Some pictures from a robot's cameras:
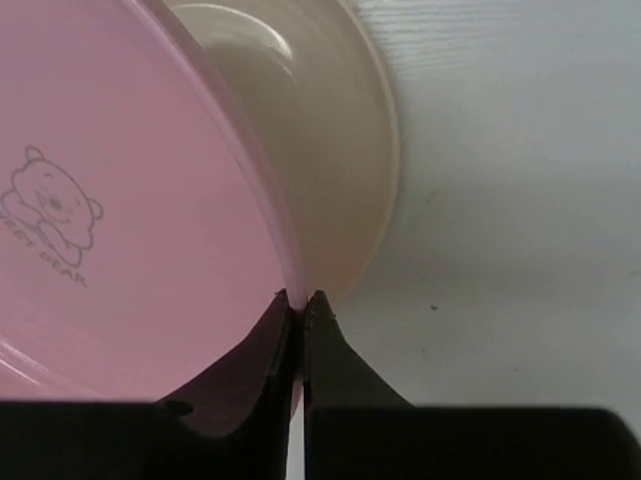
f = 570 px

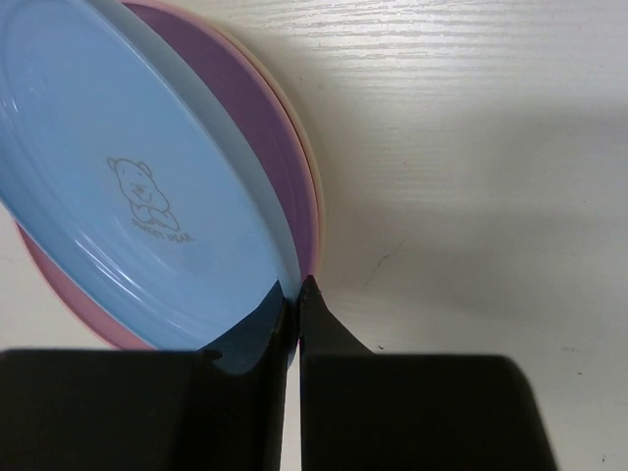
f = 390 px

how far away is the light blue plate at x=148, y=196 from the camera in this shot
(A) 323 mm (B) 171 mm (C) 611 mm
(B) 171 mm
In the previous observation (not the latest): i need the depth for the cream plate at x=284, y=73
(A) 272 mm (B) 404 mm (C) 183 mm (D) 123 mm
(A) 272 mm
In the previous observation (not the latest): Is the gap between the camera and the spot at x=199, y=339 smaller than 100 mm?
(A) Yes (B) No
(B) No
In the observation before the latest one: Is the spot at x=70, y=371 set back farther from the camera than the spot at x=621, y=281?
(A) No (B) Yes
(A) No
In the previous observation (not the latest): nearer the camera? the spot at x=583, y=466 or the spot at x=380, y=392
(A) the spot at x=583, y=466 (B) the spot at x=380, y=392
(A) the spot at x=583, y=466
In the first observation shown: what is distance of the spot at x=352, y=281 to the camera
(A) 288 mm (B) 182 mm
(A) 288 mm
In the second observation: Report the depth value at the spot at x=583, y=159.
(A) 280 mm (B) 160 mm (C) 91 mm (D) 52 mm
(B) 160 mm
